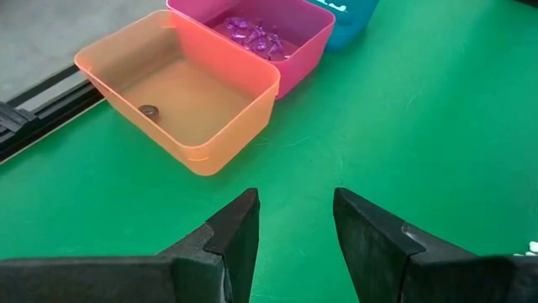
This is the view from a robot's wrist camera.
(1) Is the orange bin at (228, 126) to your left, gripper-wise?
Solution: yep
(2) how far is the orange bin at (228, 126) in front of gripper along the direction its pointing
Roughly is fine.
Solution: approx. 0.14 m
